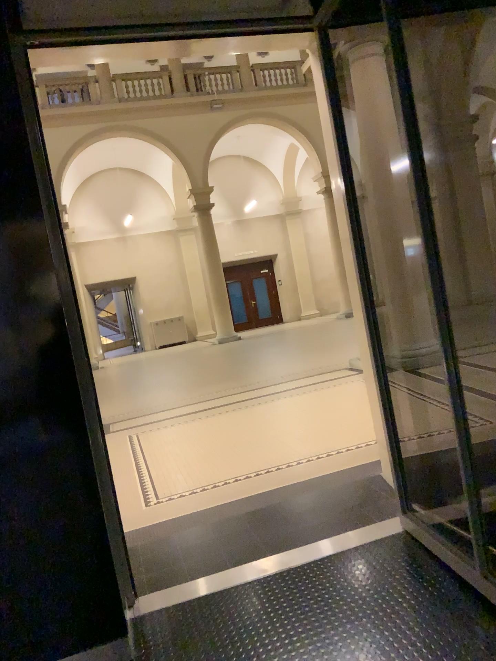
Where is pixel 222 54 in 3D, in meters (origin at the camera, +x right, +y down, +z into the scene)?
(-0.13, -1.43, 2.92)

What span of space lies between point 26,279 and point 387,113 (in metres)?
1.63

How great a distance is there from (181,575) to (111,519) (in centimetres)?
66

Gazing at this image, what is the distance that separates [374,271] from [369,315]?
0.22m

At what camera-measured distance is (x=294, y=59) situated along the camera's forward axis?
3107 mm

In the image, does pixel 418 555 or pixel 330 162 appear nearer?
pixel 418 555

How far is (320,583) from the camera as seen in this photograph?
2.37m

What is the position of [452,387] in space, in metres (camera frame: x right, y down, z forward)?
(0.75, 0.23, 2.01)

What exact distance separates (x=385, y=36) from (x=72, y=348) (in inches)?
64.0

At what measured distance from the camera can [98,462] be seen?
2.27 meters

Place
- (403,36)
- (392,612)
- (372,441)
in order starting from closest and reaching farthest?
(403,36), (392,612), (372,441)

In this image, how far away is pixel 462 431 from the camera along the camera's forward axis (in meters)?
2.04

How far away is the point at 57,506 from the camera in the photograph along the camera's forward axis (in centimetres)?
200

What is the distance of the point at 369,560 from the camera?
2.48 meters

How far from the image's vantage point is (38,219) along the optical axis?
80.1 inches

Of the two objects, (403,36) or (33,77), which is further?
(33,77)

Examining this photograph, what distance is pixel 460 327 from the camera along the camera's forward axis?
79.4 inches

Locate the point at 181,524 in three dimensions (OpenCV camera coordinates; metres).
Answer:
(-0.38, 1.17, 3.20)

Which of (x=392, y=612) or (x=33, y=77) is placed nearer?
(x=392, y=612)

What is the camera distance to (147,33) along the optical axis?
2.44 m

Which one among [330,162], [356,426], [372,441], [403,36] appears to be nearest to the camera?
[403,36]

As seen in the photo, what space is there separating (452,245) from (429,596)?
138 centimetres

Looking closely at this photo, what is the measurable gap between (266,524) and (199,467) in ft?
4.45
